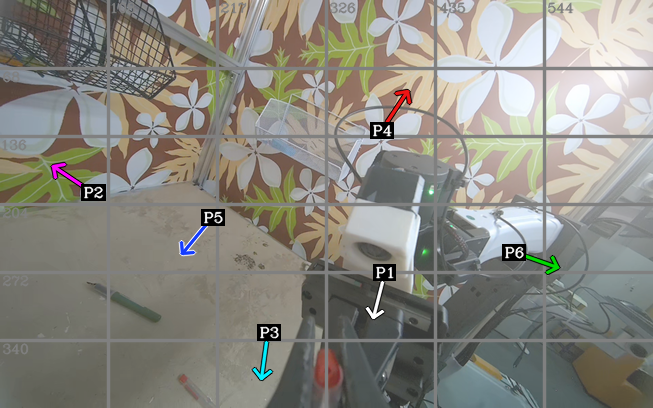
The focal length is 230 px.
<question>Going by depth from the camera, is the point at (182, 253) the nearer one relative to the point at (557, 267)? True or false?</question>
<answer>false</answer>
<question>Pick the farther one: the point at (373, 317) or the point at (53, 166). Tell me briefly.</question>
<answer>Looks like the point at (53, 166).</answer>
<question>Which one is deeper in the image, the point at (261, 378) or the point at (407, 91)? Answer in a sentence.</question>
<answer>The point at (407, 91) sits farther back.</answer>
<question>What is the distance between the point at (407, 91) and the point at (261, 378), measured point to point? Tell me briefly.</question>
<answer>approx 693 mm</answer>
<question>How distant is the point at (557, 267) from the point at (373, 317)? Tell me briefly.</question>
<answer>Around 379 mm, point to point.</answer>
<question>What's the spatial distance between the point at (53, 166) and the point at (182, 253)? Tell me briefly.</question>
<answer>280 mm</answer>
